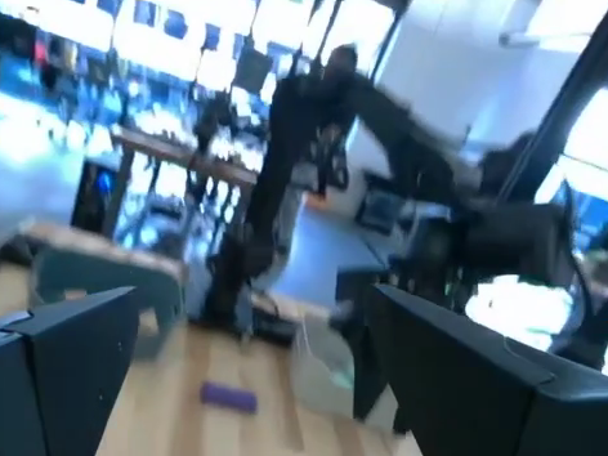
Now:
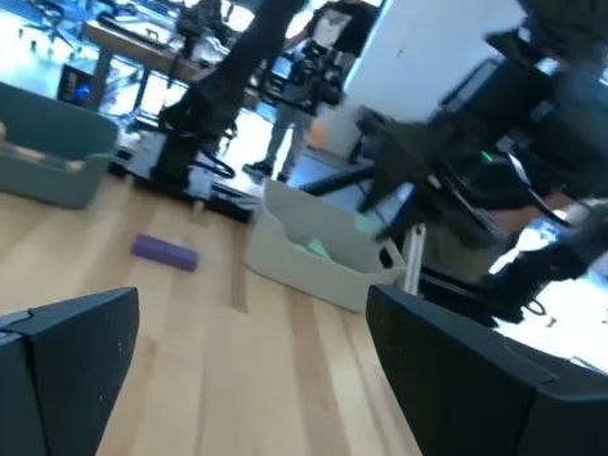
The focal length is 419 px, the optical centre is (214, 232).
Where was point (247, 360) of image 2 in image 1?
out of view
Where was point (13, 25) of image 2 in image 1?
[31, 116]
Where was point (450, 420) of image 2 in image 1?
on the gripper
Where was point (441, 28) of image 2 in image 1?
[430, 98]
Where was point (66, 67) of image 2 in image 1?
[87, 162]
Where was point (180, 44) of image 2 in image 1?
[196, 142]
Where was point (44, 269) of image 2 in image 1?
[138, 433]
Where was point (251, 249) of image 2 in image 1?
[298, 382]
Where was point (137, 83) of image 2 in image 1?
[151, 168]
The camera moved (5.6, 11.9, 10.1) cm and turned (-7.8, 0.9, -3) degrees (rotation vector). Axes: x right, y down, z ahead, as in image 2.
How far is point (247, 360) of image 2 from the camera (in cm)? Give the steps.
Same point in image 1: out of view, so can't triangulate
Depth by eye: about 38.9 cm
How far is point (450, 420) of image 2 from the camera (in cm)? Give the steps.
Same point in image 1: it moves with the camera, so can't triangulate
Depth by eye: about 7.5 cm
